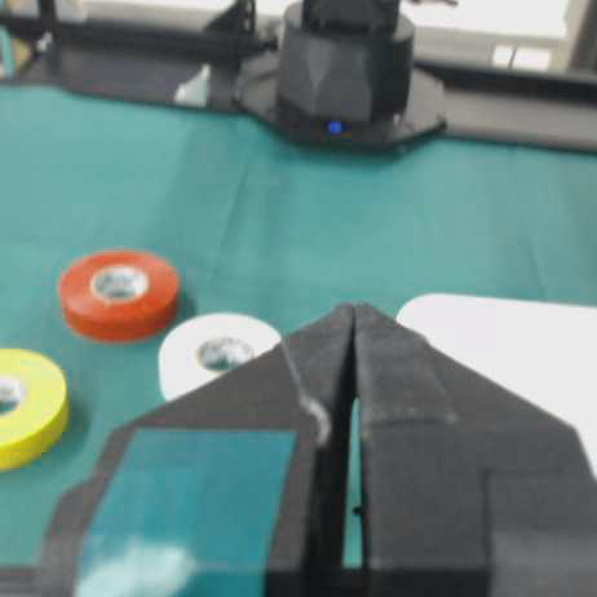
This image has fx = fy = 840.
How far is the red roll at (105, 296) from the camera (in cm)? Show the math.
True size ≈ 7.2 cm
Opposite edges: (60, 296), (177, 296)
Size in the image = 177 − 60 = 117 px
Depth = focal length × true size ÷ size in the image = 840 × 7.2 ÷ 117 = 51.7 cm
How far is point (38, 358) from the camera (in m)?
0.48
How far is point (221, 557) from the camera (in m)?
0.08
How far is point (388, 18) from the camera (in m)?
0.77
